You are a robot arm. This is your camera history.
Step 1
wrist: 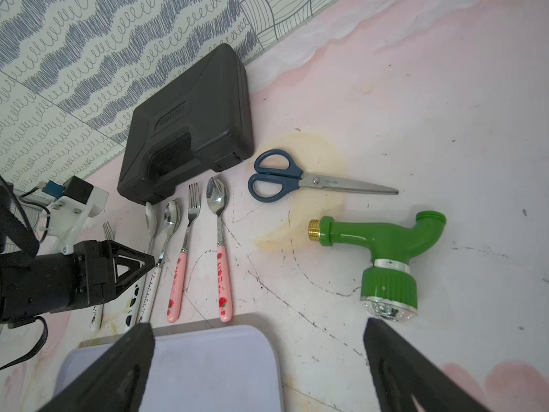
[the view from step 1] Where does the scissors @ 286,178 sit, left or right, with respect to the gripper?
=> Right
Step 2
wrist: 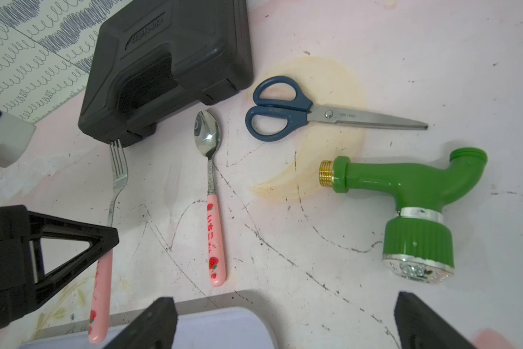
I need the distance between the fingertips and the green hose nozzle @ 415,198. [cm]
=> 10.9 cm
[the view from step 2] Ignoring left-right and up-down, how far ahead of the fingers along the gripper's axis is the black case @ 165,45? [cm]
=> 23.6 cm
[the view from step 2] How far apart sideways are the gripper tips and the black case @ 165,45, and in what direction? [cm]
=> Left: 13.4 cm
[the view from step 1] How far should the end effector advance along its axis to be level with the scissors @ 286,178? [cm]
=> 19.9 cm
